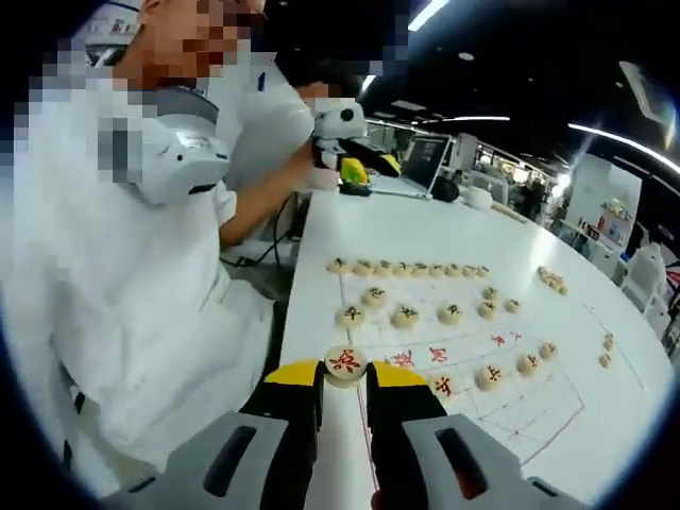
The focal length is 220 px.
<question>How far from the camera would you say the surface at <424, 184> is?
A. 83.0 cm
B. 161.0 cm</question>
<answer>A</answer>
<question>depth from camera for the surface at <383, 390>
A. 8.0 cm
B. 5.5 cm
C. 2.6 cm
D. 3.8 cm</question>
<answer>A</answer>
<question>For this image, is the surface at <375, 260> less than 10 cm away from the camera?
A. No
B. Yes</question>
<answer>A</answer>
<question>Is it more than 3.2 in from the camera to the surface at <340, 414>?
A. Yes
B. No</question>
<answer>A</answer>
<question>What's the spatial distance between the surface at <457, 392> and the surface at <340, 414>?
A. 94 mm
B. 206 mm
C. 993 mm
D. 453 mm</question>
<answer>A</answer>
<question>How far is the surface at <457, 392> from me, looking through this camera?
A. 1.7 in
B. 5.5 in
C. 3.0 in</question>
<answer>B</answer>
